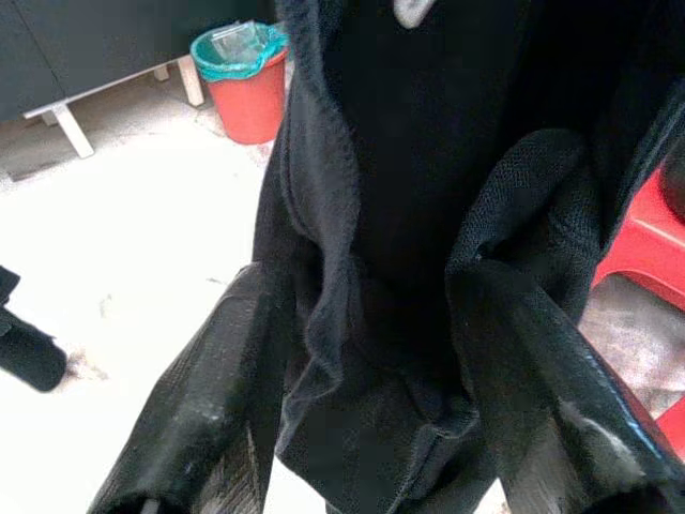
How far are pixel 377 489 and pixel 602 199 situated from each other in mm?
119

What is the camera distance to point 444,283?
0.11 metres

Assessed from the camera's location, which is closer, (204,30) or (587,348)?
(587,348)

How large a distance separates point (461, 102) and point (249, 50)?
1.11m

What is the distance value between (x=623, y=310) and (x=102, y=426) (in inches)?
41.38

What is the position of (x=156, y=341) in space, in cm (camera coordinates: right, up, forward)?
(-39.3, -17.8, 87.0)

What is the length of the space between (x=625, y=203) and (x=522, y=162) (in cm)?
2.1

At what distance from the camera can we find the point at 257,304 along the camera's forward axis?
0.240 ft

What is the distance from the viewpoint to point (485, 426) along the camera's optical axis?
80 mm

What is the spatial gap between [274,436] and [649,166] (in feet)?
0.28

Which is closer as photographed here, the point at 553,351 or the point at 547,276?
the point at 553,351

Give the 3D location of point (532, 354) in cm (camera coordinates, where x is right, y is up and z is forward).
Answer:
(2.7, -1.5, 6.4)

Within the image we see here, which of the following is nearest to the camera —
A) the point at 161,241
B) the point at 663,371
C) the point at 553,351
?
the point at 553,351

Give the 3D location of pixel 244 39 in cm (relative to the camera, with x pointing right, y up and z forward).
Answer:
(-25.7, 51.6, 104.1)

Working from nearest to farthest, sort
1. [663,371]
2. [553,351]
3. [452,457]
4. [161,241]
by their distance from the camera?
1. [553,351]
2. [452,457]
3. [663,371]
4. [161,241]

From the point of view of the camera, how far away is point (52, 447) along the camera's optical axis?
745 mm

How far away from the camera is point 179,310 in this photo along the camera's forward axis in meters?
0.91

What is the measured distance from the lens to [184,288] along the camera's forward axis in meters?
0.94

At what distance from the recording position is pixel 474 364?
84 mm

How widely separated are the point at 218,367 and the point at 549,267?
0.248ft

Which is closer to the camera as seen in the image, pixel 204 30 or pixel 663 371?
pixel 663 371

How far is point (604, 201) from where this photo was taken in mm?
91

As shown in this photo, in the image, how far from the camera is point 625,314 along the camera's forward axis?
0.91 meters
